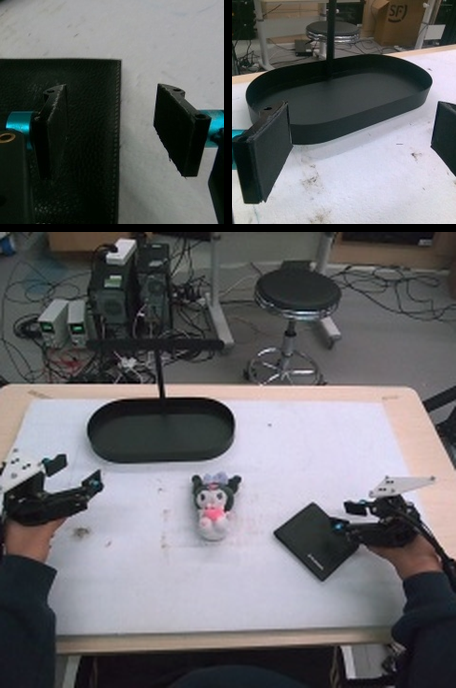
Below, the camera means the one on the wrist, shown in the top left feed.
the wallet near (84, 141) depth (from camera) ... 13.0 centimeters
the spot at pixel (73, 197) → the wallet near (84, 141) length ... 3.4 centimeters
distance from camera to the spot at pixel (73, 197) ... 11.4 centimeters
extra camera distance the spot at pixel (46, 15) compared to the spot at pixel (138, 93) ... 4.4 centimeters
